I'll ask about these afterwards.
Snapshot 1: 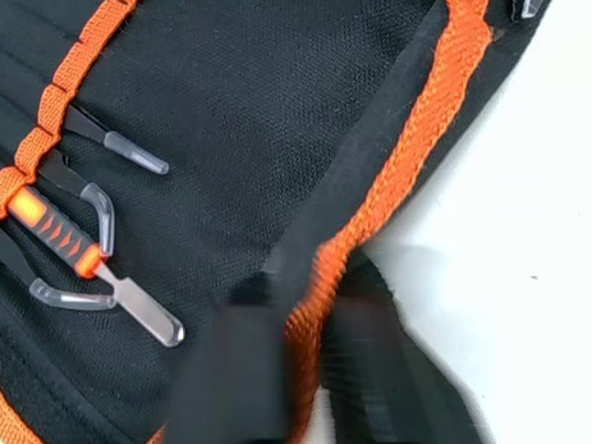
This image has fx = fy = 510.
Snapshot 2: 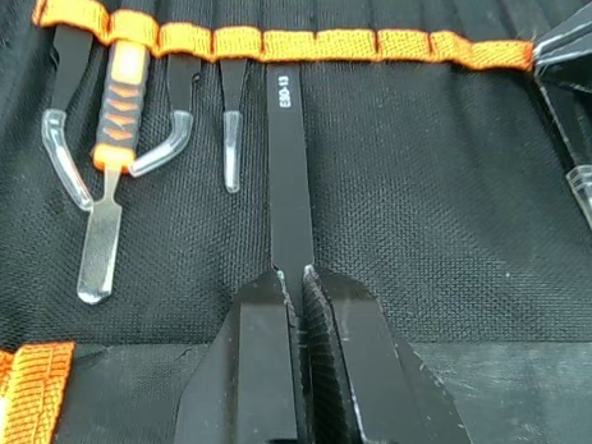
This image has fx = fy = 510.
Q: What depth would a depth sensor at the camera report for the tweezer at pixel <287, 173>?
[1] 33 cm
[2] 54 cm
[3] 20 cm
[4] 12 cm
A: 4
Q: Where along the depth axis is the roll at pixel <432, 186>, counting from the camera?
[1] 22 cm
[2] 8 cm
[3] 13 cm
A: 3
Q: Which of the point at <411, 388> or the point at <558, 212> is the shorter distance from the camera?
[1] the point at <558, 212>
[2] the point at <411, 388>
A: 2
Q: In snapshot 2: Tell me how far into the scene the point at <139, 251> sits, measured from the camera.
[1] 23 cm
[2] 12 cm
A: 2
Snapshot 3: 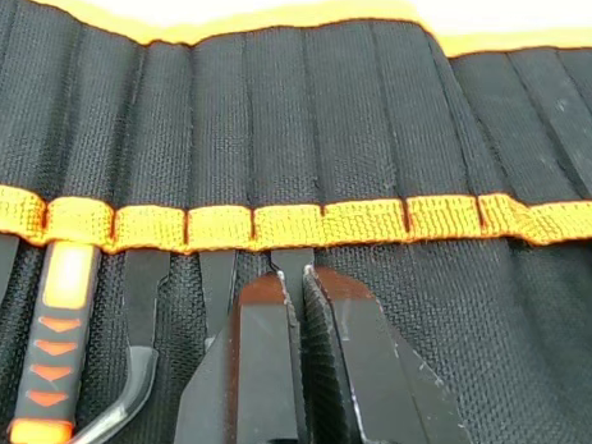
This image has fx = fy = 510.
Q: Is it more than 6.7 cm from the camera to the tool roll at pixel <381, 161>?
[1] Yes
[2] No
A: 1
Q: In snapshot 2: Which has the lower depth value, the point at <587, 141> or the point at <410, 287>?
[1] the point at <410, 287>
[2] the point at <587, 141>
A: 1
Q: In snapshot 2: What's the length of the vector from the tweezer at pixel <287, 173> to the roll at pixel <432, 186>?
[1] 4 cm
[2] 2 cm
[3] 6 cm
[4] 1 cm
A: 1
